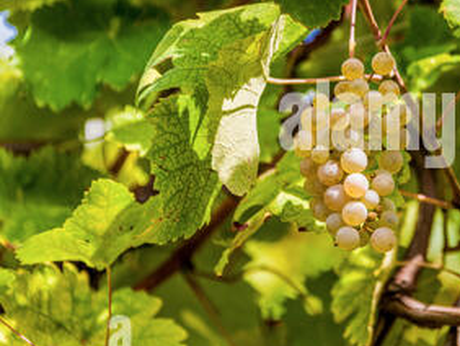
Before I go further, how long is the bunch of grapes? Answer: roughly 11.8 cm
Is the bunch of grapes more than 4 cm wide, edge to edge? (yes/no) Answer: yes
